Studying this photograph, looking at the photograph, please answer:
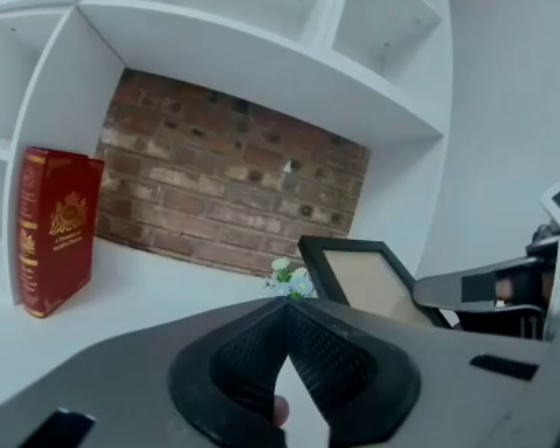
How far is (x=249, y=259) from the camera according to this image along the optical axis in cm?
58.8

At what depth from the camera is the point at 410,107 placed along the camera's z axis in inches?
11.10

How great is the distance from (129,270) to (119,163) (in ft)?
0.912

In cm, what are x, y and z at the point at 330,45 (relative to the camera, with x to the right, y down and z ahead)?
(7.5, -25.8, 23.2)

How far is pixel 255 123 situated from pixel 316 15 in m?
0.304

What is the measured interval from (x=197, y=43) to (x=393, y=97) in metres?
0.330

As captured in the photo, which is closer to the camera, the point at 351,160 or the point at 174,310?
the point at 174,310

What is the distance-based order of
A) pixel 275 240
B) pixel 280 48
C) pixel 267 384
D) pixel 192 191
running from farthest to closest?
1. pixel 275 240
2. pixel 192 191
3. pixel 280 48
4. pixel 267 384

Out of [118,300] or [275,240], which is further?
[275,240]

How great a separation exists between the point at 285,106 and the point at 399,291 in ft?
1.392

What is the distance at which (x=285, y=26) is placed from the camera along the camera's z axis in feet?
1.347

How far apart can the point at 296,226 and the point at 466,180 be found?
478 mm

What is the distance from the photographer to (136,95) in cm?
42.1

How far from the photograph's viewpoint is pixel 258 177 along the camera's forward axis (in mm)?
545

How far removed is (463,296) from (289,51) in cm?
33.6

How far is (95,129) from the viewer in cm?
33.3

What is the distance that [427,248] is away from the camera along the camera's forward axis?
0.417 m

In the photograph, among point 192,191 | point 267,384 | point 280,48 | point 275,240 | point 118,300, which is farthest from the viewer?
point 275,240

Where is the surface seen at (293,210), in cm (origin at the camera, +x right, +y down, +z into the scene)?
(3.9, -3.9, 58.8)

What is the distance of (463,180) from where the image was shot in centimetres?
41.0

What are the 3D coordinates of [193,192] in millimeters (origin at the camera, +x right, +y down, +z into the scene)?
(-227, -80, 514)

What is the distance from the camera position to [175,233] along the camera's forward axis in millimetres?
525
